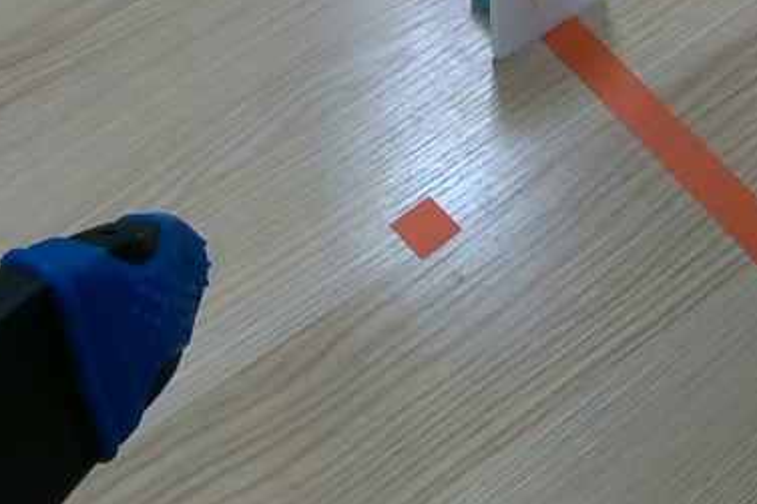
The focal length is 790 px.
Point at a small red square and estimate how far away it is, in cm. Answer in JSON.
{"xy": [424, 225], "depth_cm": 30.9}
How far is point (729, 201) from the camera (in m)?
0.308
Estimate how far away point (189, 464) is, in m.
0.276
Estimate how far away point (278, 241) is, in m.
0.309
